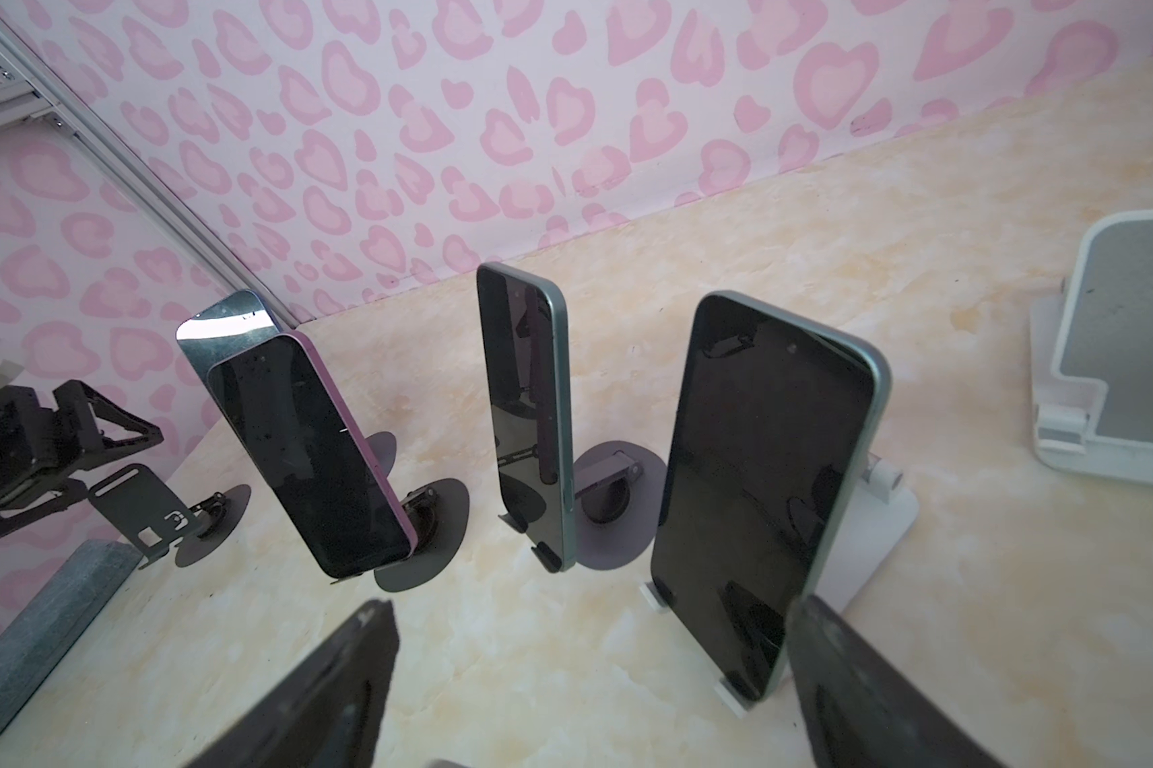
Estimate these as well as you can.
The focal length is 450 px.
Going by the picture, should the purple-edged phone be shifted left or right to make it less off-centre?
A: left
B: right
B
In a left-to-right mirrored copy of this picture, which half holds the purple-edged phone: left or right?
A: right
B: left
A
